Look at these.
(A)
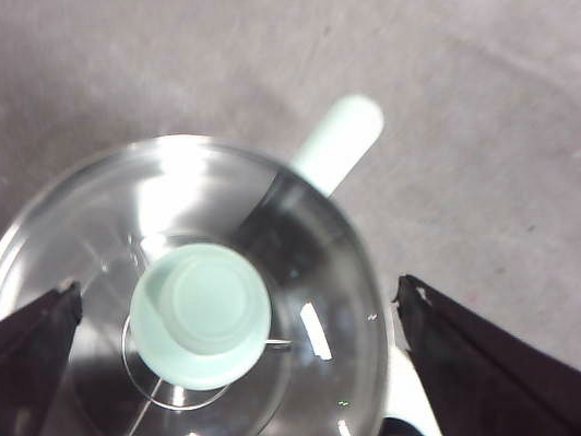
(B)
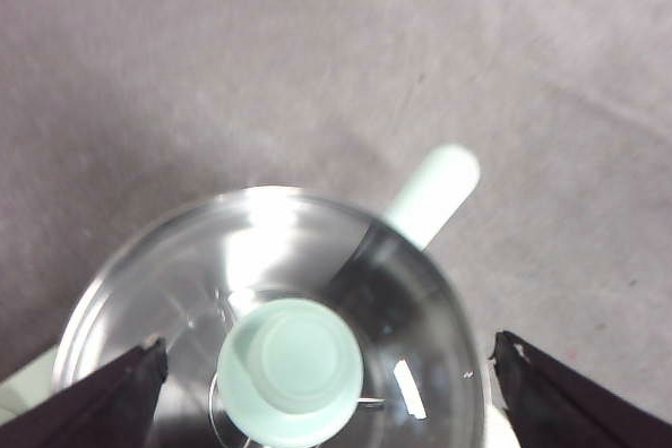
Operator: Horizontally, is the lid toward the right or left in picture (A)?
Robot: Left.
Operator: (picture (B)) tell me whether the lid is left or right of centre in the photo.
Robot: Left.
